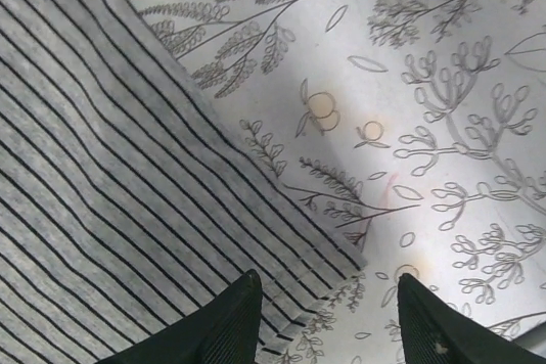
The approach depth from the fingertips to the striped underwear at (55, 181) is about 1 in.
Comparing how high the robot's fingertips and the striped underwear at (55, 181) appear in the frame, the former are lower.
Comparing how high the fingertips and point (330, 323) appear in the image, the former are higher.
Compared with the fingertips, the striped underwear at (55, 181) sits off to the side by 4 in left.
